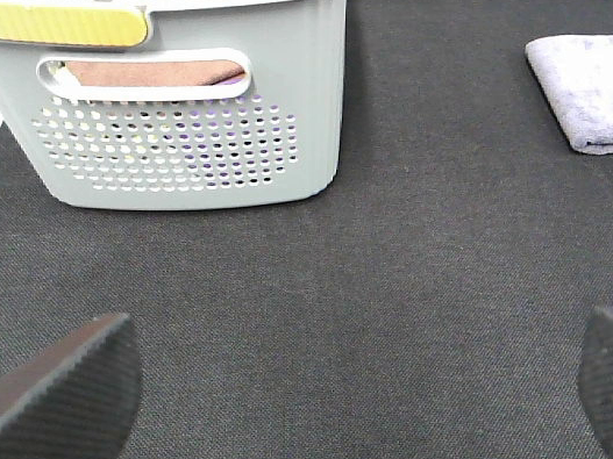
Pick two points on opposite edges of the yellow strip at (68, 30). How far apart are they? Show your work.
Real span ≈ 1.9 cm
Edges: (68, 6), (68, 45)
Span in pixels = 45 − 6 = 39 px
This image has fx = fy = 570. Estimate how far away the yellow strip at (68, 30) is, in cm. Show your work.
Distance = focal length × real span ÷ span in pixels = 570 × 1.9 ÷ 39 = 27.8 cm
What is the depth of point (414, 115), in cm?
51.2
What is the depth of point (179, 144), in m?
0.375
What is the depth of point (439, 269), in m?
0.409
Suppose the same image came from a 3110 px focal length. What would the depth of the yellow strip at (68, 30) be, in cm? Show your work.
Distance = focal length × real span ÷ span in pixels = 3110 × 1.9 ÷ 39 = 151.5 cm
